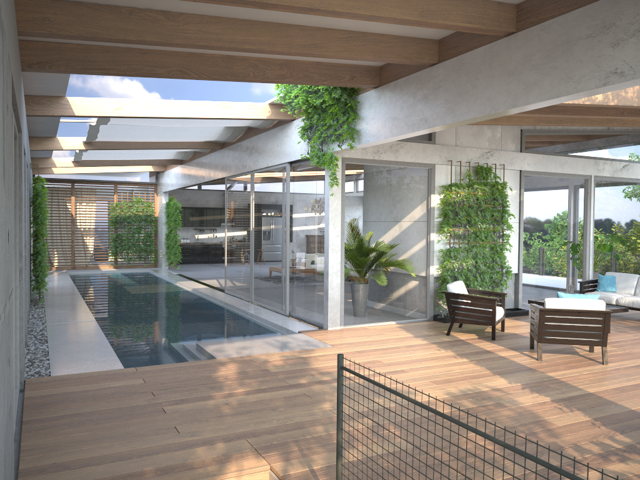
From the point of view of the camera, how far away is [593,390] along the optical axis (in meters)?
5.46

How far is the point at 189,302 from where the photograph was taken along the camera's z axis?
39.0ft

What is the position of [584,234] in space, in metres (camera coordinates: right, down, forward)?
(5.33, -0.11, 11.15)

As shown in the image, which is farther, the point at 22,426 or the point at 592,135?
the point at 592,135

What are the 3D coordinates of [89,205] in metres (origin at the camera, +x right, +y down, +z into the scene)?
(-8.09, -1.20, 19.48)

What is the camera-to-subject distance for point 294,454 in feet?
12.8

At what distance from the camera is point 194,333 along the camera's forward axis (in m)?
8.57

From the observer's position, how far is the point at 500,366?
20.9 feet

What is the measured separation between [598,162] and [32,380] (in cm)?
1063

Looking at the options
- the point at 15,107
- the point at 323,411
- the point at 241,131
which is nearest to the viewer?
the point at 15,107

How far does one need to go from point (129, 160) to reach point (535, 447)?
48.4ft

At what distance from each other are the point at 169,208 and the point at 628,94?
47.7 feet

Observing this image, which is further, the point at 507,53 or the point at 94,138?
the point at 94,138

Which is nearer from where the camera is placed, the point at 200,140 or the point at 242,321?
the point at 242,321

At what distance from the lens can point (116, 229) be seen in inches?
782

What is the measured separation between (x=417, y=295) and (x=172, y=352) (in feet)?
13.6

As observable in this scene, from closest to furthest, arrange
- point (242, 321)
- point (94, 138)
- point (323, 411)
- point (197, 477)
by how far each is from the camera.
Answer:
point (197, 477) → point (323, 411) → point (242, 321) → point (94, 138)

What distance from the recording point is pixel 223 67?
20.5 ft

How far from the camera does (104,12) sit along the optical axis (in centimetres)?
458

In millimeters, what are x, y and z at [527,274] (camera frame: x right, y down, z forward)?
(3908, 654, 10454)

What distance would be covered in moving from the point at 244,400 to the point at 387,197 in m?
4.81

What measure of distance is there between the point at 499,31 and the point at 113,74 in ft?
12.7

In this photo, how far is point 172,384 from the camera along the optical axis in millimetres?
5533
